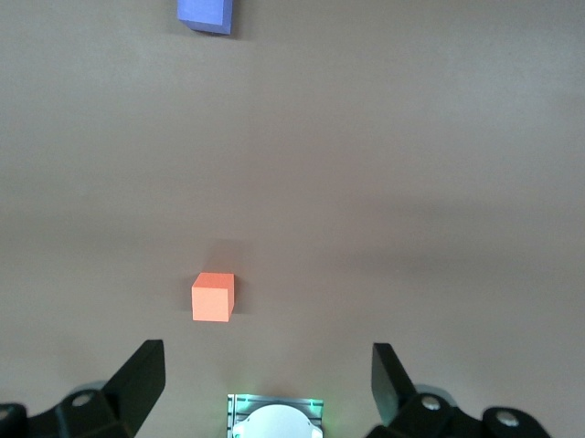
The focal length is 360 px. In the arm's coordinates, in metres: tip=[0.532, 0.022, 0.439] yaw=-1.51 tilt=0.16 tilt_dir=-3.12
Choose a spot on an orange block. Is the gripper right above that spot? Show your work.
Orange block: pixel (211, 297)
Where the gripper would land: (286, 184)
Error right in the picture ~ -0.127 m
Error up in the picture ~ -0.180 m
Picture right, in the arm's axes = (cos(yaw), sin(yaw)) = (cos(-1.51), sin(-1.51)) = (0.061, -0.998)
Picture up, in the arm's axes = (-sin(yaw), cos(yaw)) = (0.998, 0.061)
Move = error right * picture right + error up * picture up = -0.127 * (0.061, -0.998) + (-0.180) * (0.998, 0.061) = (-0.187, 0.116) m
Target = tip + move = (0.532, 0.022) + (-0.187, 0.116) = (0.345, 0.138) m
Distance to move = sqrt((-0.187)**2 + 0.116**2) = 0.220 m
Lined up (within 0.02 m)? 0.220 >= 0.02, so no
